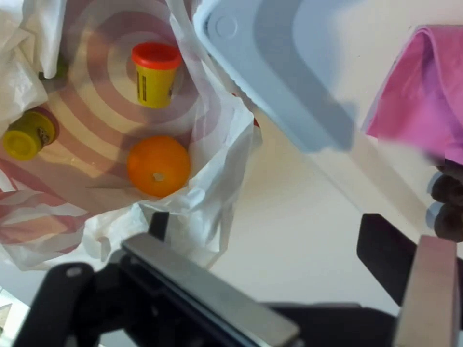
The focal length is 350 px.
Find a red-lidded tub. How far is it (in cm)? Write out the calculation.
Position in the image: (156, 84)
Edge pixels: (156, 42), (156, 108)
Apparent size = 108 - 42 = 66 px
Real size ≈ 6.9 cm
Depth = focal length × real size / apparent size = 350 × 6.9 / 66 = 36.6 cm
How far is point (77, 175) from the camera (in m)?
0.475
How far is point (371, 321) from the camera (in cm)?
8.8
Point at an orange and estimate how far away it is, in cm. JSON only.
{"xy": [158, 163], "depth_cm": 41.2}
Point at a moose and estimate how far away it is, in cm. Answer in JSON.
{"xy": [461, 223], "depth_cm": 27.4}
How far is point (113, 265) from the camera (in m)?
0.116
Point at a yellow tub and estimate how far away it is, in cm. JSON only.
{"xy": [26, 137], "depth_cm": 38.9}
